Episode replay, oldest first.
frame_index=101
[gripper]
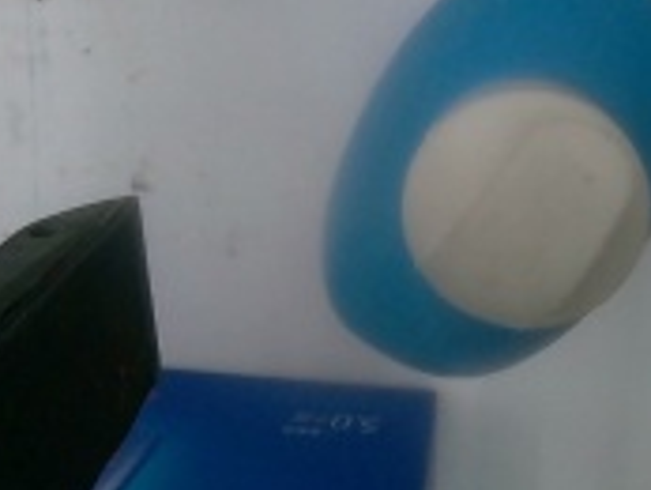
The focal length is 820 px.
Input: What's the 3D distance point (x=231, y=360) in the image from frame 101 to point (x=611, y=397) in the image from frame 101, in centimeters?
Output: 14.5 cm
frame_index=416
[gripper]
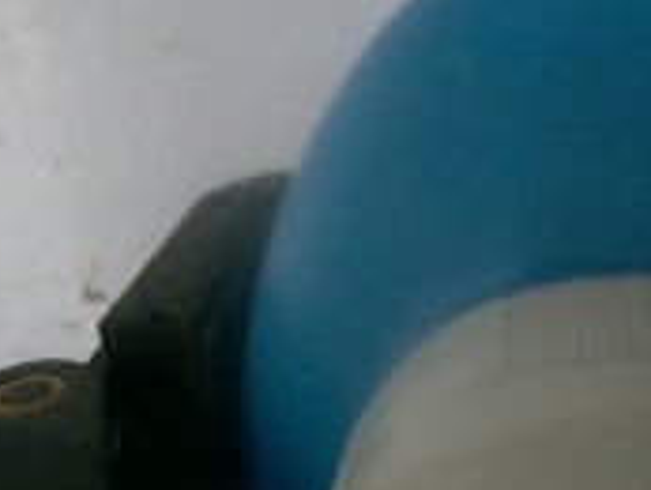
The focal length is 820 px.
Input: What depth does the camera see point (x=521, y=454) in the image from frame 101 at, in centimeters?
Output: 31.8 cm
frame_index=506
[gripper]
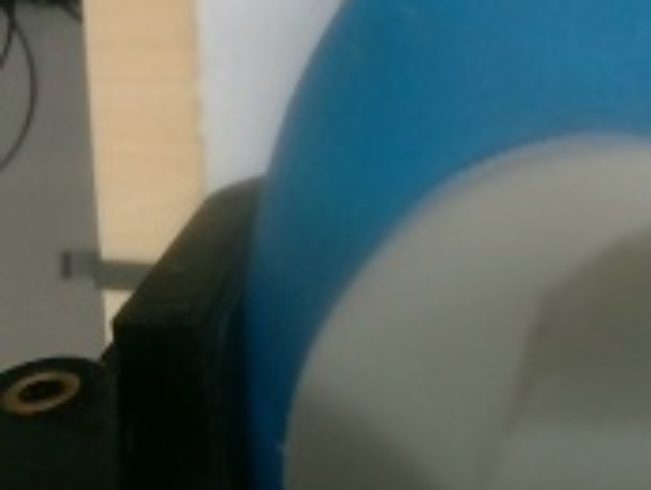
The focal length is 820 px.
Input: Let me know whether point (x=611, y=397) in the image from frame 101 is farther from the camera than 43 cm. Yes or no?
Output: no
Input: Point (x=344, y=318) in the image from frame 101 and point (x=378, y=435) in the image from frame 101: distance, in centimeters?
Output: 4.5 cm
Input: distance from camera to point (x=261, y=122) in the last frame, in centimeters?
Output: 52.4 cm
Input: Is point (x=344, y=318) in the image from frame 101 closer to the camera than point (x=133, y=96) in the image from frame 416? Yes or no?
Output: no
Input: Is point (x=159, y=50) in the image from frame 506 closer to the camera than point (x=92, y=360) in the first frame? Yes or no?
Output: no
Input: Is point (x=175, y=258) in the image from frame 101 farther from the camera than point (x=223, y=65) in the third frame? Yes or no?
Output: no
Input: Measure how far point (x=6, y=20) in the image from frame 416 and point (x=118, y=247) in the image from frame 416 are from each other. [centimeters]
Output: 6.6 cm
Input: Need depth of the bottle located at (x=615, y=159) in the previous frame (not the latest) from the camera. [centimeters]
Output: 6.8 cm
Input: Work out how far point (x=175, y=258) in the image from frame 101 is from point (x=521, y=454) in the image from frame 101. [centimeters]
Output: 15.2 cm
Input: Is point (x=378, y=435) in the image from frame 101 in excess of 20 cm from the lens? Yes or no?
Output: yes
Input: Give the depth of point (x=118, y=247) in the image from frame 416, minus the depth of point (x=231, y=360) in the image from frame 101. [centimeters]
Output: -8.5 cm
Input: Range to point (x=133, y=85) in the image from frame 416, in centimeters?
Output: 22.0 cm
